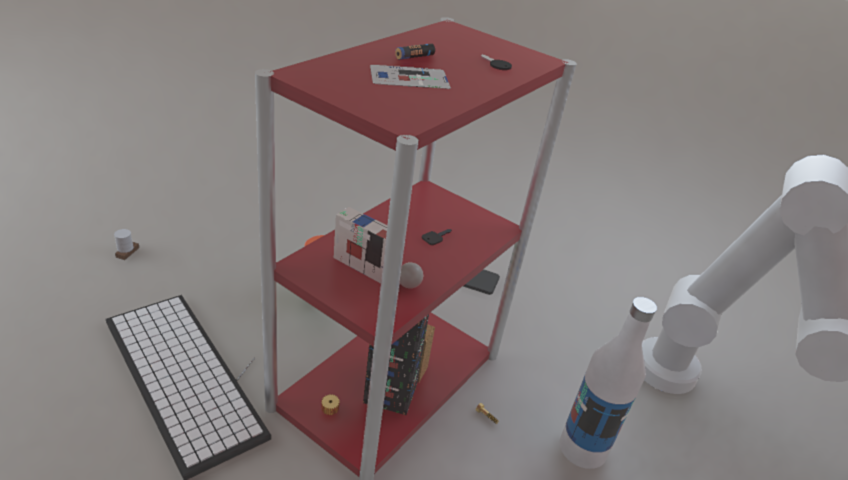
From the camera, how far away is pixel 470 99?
69.3cm

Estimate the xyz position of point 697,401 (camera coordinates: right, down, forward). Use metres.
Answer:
(0.478, 0.282, 1.121)

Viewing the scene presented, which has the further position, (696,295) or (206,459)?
(696,295)

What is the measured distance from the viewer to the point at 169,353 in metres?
1.038

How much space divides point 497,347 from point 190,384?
509 millimetres

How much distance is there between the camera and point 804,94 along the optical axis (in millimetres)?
2533

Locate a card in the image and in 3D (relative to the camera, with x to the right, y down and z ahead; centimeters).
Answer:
(409, 76), at (-1.6, -18.4, 72.2)

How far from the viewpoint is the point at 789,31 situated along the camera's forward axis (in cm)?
331.7

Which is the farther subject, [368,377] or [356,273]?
[368,377]

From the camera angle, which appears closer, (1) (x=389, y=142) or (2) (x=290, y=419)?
(1) (x=389, y=142)

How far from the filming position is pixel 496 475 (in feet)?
3.114

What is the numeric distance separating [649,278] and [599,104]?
958mm

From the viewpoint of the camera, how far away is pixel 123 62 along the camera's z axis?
1.974m

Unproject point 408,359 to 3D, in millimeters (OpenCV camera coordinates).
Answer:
(-22, 173, 927)

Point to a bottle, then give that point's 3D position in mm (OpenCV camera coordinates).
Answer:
(607, 391), at (253, 209, 884)

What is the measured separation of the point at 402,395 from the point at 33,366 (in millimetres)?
582

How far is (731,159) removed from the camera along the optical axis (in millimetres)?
1953

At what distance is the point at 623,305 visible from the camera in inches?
51.67

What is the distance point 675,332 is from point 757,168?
1099mm
